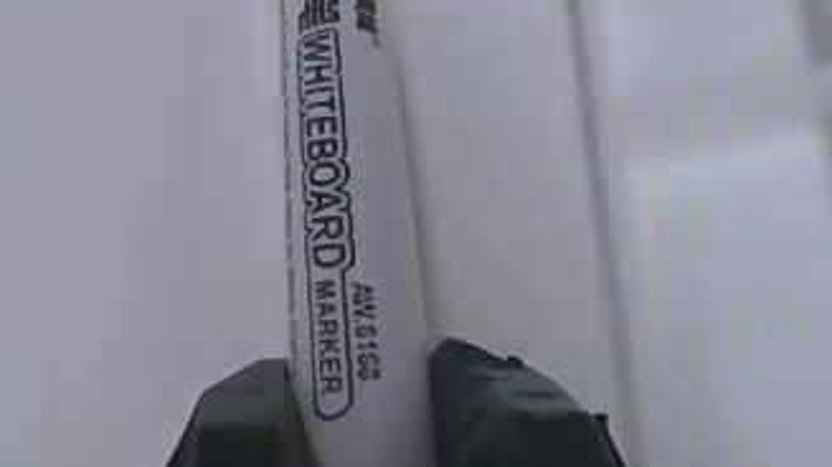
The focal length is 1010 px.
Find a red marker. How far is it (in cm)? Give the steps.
Location: (336, 199)
Opposite edges: (287, 217), (411, 208)
Apparent size = sqrt((411 - 287)**2 + (217 - 208)**2) = 124 px
Actual size ~ 1.3 cm
Depth = focal length * actual size / apparent size = 1010 * 1.3 / 124 = 10.6 cm
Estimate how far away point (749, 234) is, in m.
0.152
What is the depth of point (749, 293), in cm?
15.0
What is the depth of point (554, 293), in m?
0.161
